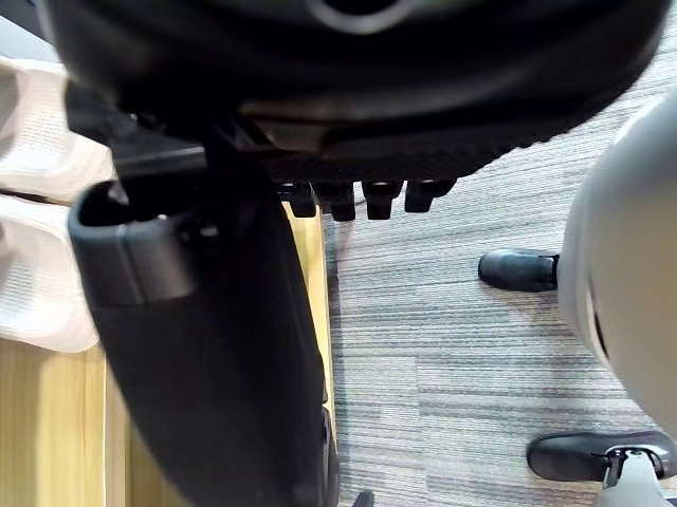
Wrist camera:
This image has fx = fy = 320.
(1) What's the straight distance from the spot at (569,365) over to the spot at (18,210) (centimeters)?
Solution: 65 cm
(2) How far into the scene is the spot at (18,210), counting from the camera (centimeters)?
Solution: 19 cm
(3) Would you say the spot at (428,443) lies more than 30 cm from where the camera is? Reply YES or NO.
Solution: YES
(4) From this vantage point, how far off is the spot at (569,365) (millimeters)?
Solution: 487 mm
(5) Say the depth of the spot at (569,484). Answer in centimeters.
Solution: 47 cm
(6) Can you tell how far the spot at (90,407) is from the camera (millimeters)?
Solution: 201 mm
